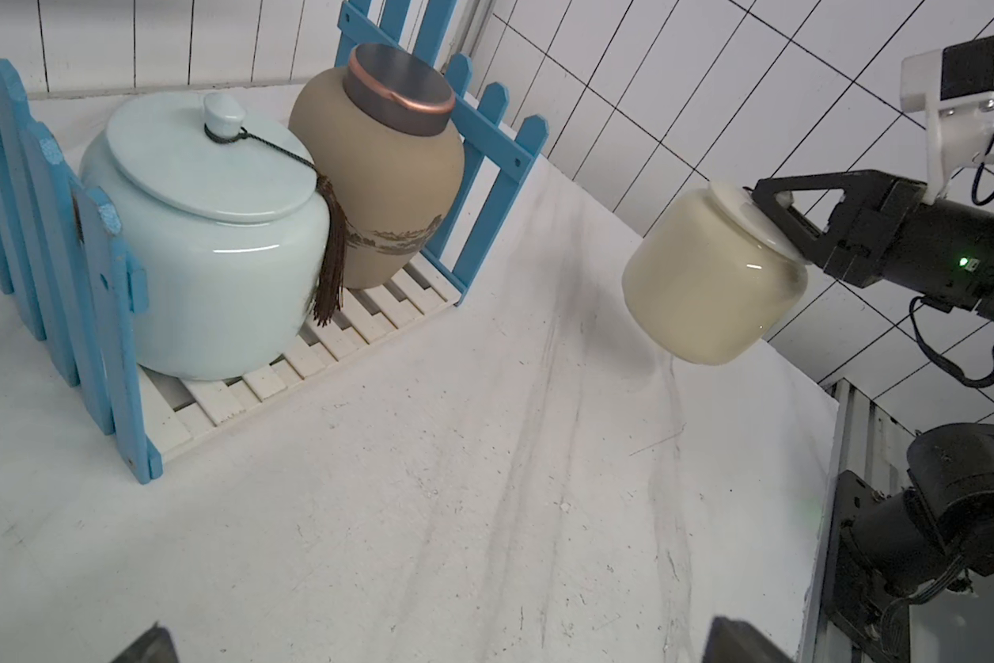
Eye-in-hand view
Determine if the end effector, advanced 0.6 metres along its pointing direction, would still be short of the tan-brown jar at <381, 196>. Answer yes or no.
No
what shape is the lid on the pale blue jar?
round, flat disc with a knob
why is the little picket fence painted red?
it's not red, it's blue
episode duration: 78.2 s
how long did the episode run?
78.2 s
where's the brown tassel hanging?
It hangs down the side of the pale blue jar from the lid's knob.
